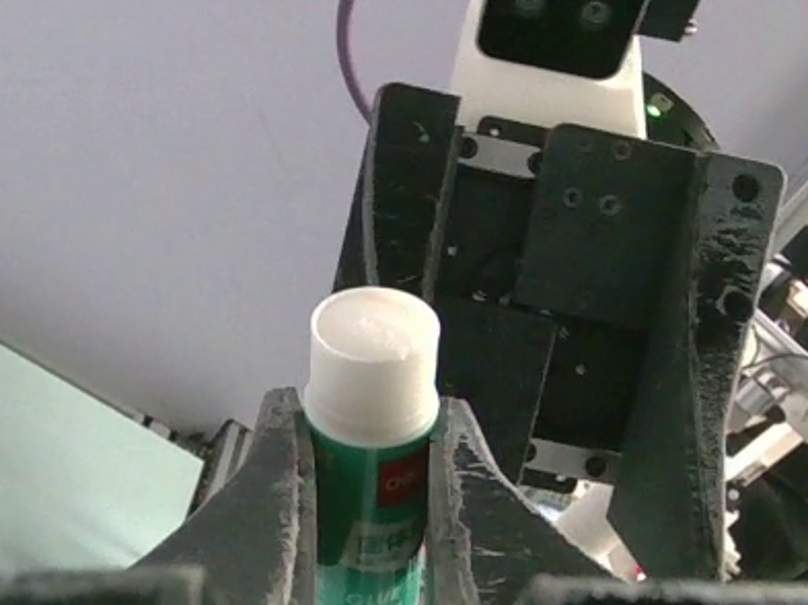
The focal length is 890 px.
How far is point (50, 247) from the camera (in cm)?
86.1
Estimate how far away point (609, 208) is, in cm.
23.2
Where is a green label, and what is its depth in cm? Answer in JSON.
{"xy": [366, 480], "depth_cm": 10.5}
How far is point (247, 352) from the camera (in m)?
0.911
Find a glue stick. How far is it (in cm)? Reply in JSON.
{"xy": [373, 326], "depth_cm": 12.5}
